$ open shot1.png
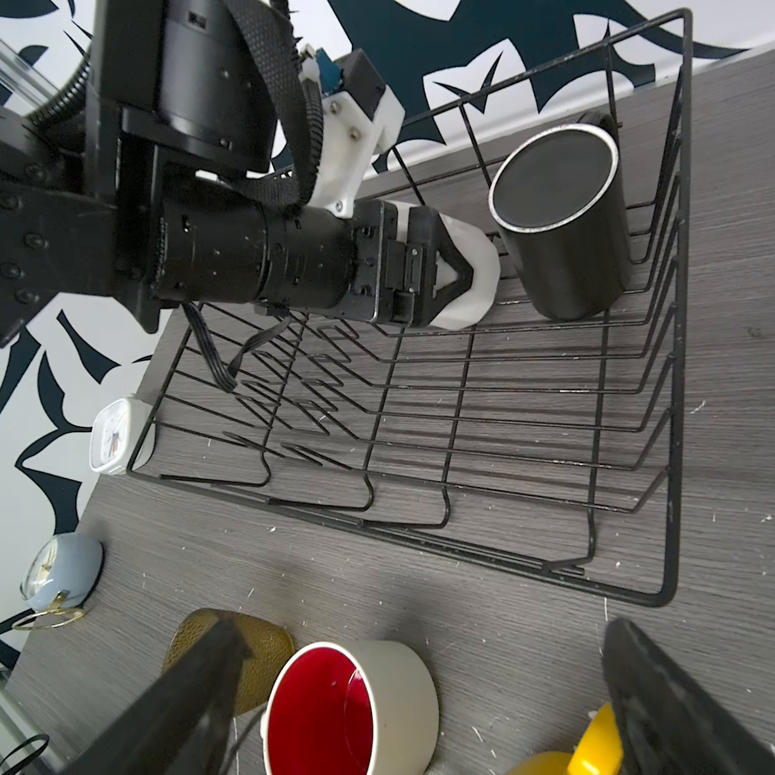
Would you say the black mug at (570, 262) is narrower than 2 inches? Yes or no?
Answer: no
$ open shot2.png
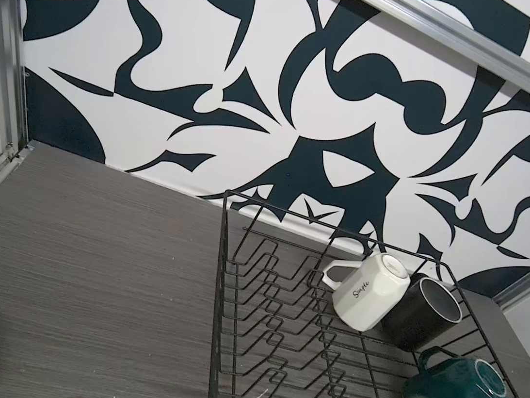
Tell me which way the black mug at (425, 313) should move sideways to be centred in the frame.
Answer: left
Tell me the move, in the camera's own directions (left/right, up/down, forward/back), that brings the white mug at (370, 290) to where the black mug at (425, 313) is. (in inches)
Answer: 3.5 to the right / 1.4 down / 0.4 forward
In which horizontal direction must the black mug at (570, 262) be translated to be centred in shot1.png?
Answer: left
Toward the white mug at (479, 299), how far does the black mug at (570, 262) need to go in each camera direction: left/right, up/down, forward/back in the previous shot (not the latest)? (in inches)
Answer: 2.0 to the left / 0.4 down / 2.4 forward
